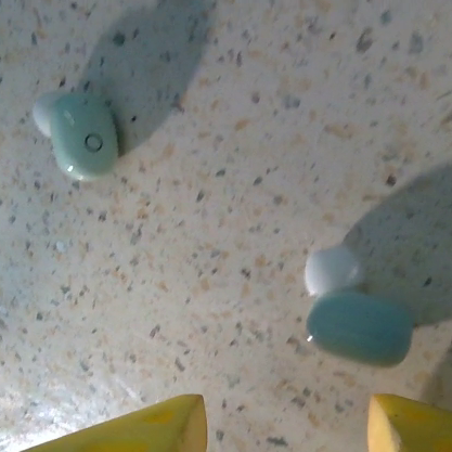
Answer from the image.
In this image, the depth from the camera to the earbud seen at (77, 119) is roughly 10 cm.
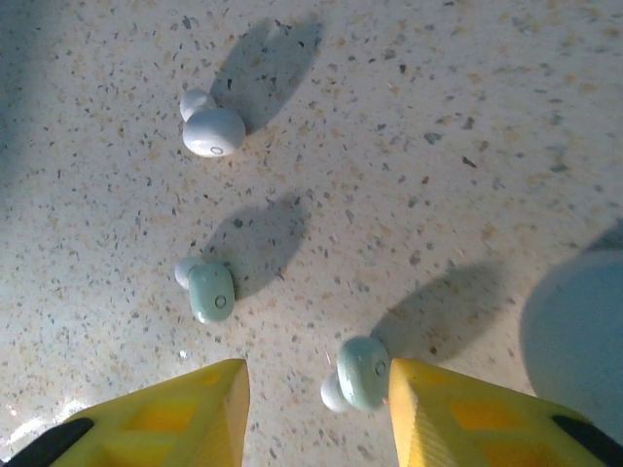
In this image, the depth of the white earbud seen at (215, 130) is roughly 12 cm.
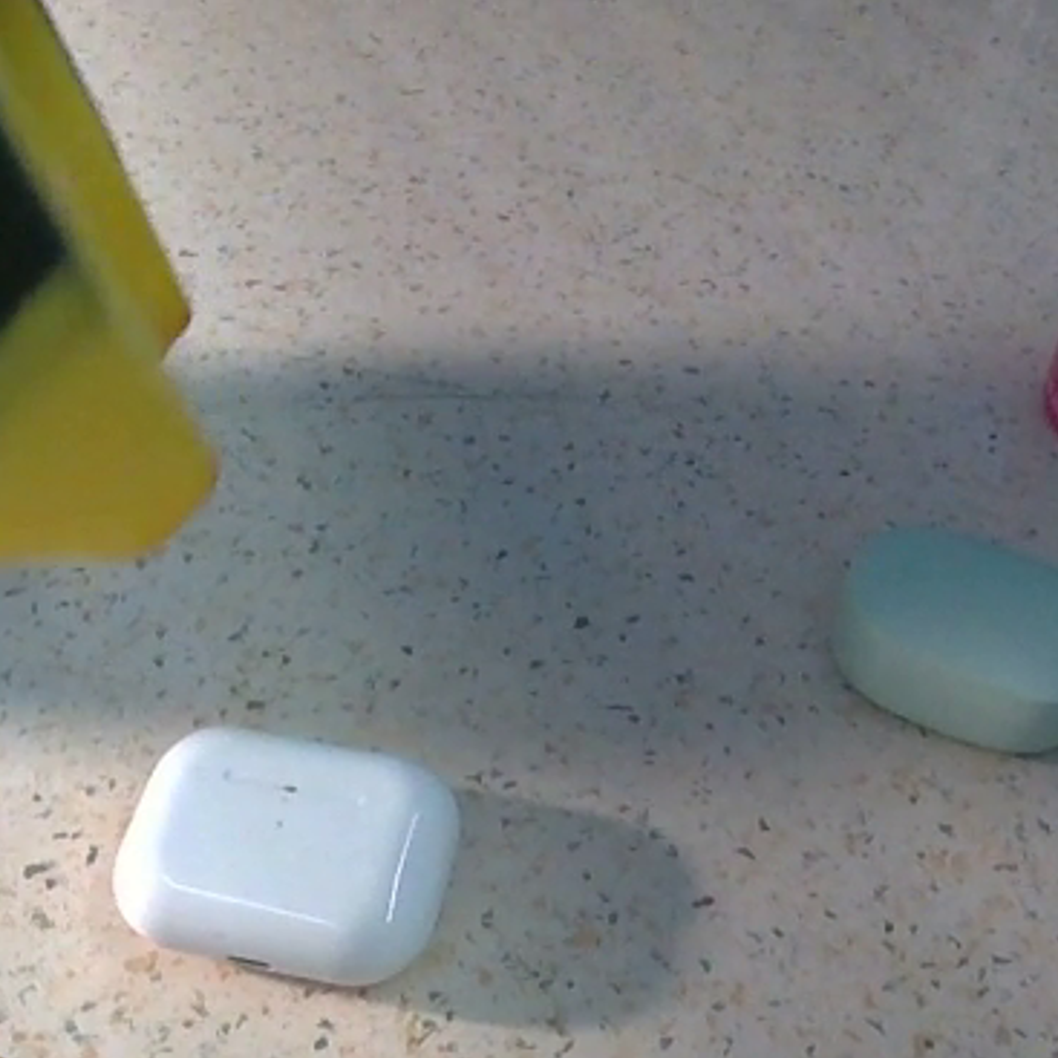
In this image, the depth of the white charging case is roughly 20 cm.
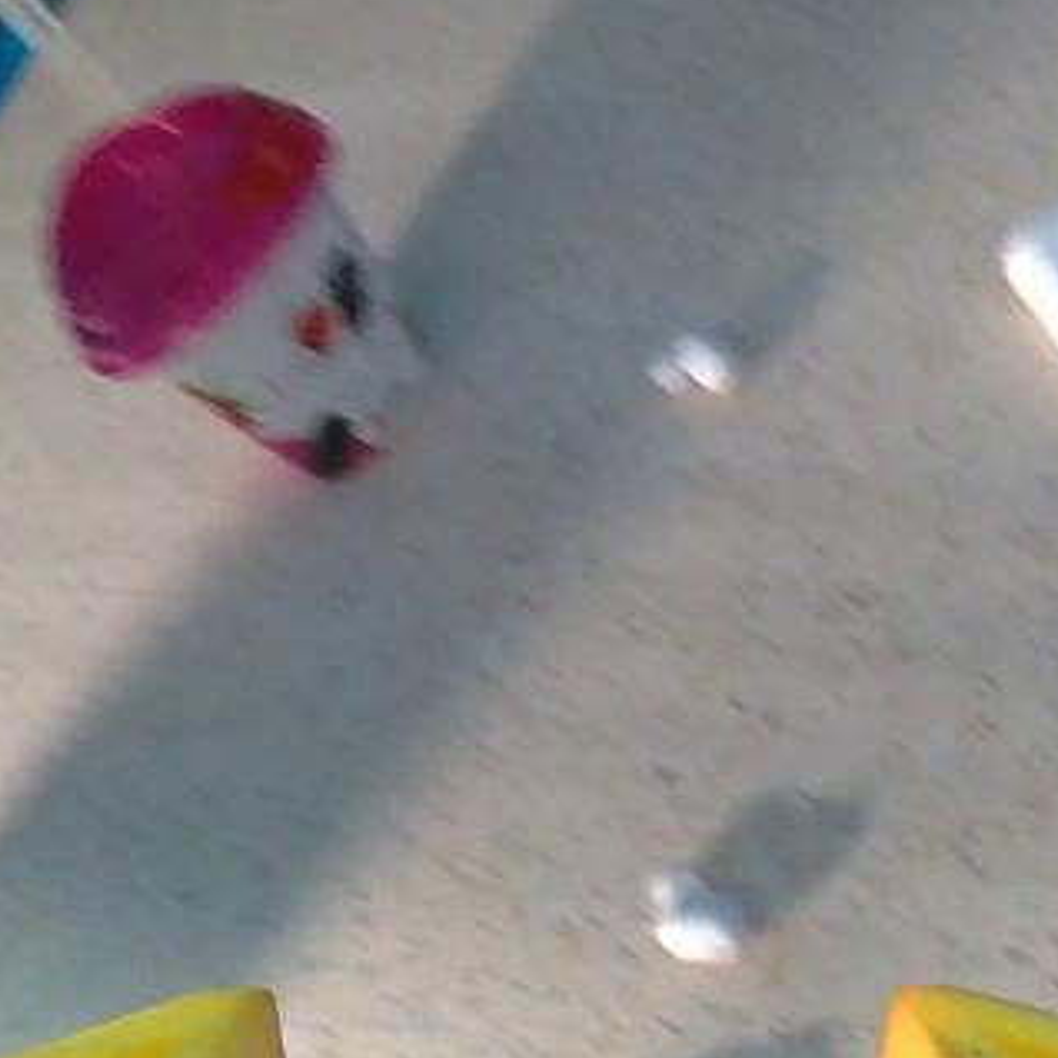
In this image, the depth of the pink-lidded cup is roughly 37 cm.
